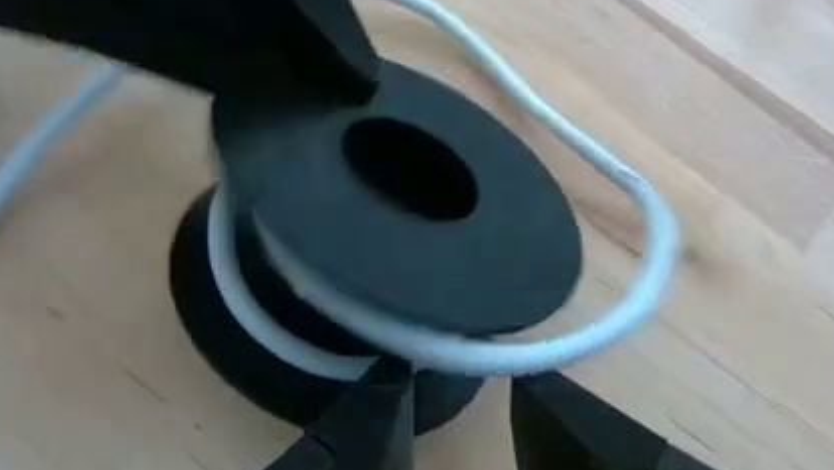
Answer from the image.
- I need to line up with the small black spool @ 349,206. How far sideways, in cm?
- Laterally, the small black spool @ 349,206 lies away from the gripper tips by 1.9 cm to the left.
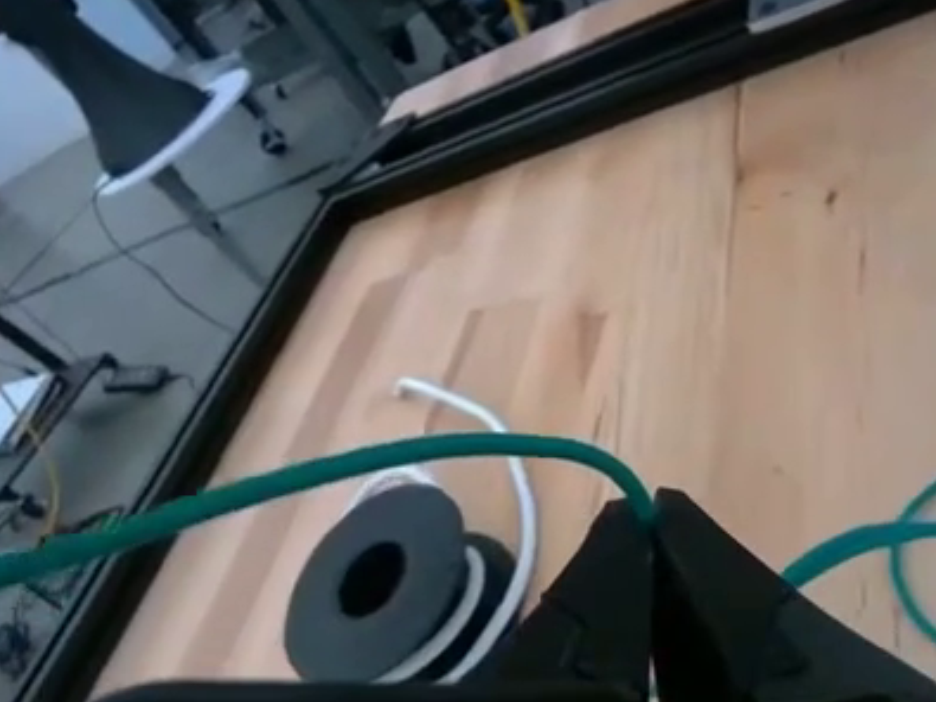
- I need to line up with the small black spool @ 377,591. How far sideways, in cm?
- Laterally, the small black spool @ 377,591 lies away from the gripper tips by 7.5 cm to the left.
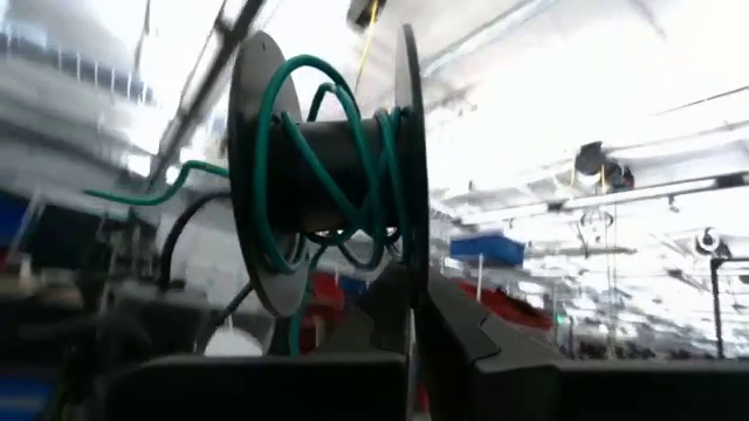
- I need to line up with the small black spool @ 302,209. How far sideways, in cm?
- Laterally, the small black spool @ 302,209 lies away from the gripper tips by 3.2 cm to the left.
